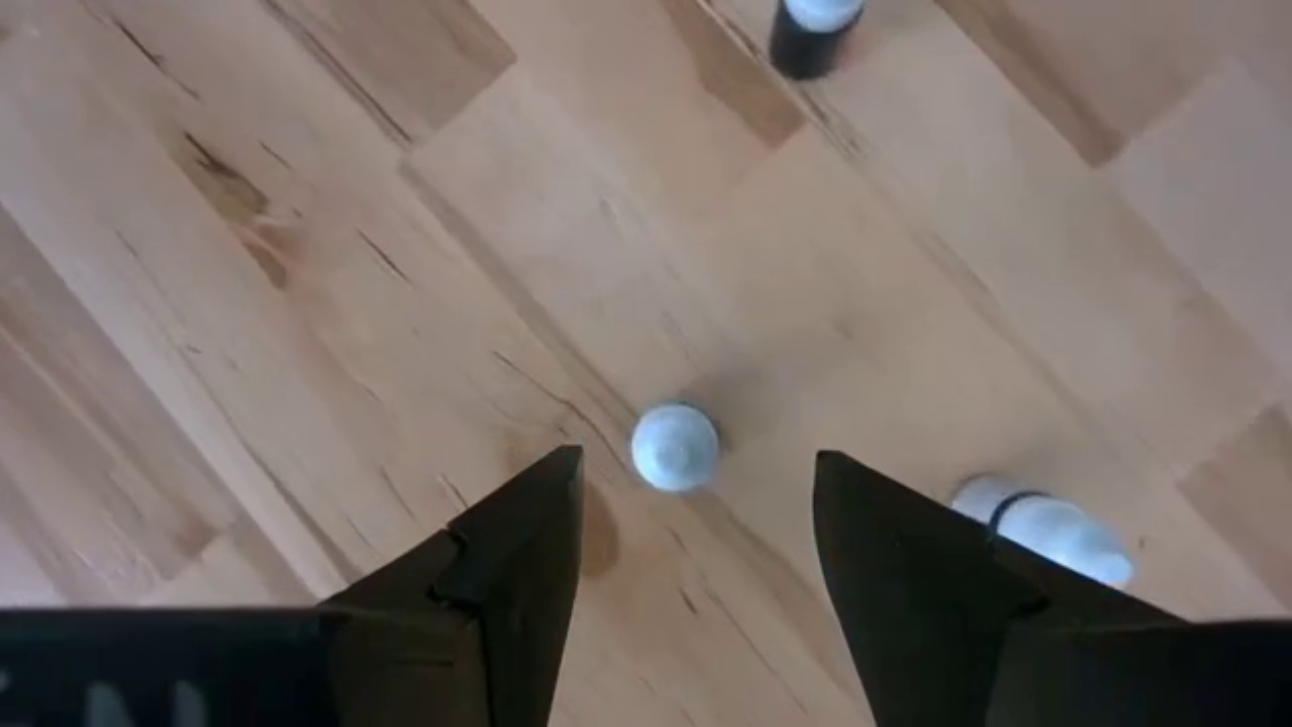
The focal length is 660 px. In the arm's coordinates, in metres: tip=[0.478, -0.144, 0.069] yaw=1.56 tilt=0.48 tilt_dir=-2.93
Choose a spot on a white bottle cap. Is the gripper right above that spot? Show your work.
White bottle cap: pixel (677, 445)
Spot straight below the gripper: (714, 478)
Offset right in the image ≈ -0.007 m
Offset up in the image ≈ 0.007 m
Image right, in the arm's axes = (cos(yaw), sin(yaw)) = (cos(1.56), sin(1.56)) = (0.011, 1.000)
Image up, in the arm's axes = (-sin(yaw), cos(yaw)) = (-1.000, 0.011)
Move = offset right × image right + offset up × image up = -0.007 × (0.011, 1.000) + 0.007 × (-1.000, 0.011) = (-0.007, -0.007) m
Goal = tip + move = (0.478, -0.144) + (-0.007, -0.007) = (0.471, -0.151) m
Length of the move = √((-0.007)² + (-0.007)²) = 0.010 m
Lined up (within 0.02 m)? 0.010 < 0.02, so yes
